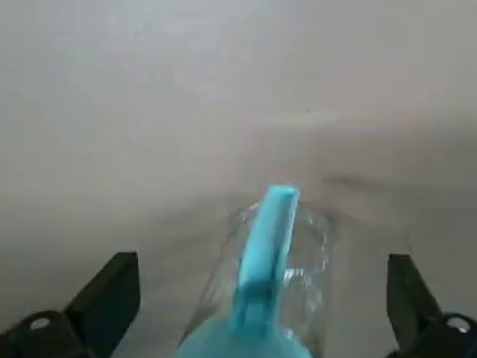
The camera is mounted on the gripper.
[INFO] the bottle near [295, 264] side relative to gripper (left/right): right
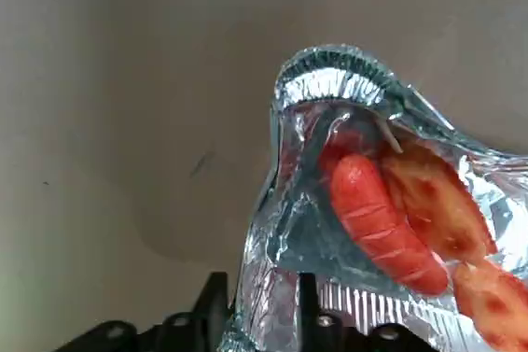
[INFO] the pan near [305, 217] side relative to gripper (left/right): right
